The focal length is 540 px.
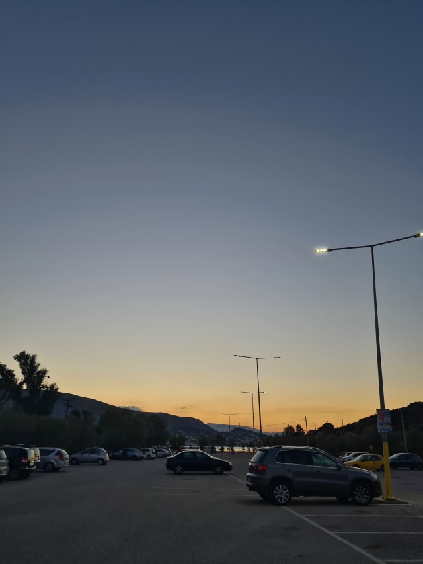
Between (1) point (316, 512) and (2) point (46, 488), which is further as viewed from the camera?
(2) point (46, 488)

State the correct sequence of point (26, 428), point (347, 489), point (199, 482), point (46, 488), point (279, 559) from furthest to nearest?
point (26, 428)
point (199, 482)
point (46, 488)
point (347, 489)
point (279, 559)

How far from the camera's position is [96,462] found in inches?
2003

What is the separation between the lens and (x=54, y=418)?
65.4 m

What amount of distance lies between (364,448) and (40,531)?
61.9 m

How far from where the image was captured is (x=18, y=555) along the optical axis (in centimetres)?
929

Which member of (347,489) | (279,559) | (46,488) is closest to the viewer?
(279,559)

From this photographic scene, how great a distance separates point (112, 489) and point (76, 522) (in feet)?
32.9

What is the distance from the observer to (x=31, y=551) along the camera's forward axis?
31.8 feet

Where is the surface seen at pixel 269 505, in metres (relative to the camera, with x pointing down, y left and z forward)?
(7.27, -1.88, 17.69)

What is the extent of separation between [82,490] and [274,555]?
14.3 metres

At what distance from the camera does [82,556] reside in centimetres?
934

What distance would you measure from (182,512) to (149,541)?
16.2 feet

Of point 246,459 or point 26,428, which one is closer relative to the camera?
point 26,428

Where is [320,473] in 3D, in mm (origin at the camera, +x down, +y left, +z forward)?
(6284, -3586, 17828)

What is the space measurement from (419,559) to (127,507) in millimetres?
9344

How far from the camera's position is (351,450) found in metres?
67.8

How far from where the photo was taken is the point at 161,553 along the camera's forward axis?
31.9 feet

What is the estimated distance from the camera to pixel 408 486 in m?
27.7

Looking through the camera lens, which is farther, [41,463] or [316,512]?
[41,463]

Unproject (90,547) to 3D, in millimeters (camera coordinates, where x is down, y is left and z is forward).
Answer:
(4947, 2264, 10148)

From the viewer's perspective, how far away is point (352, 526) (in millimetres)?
13352

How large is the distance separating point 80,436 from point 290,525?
62.2 meters
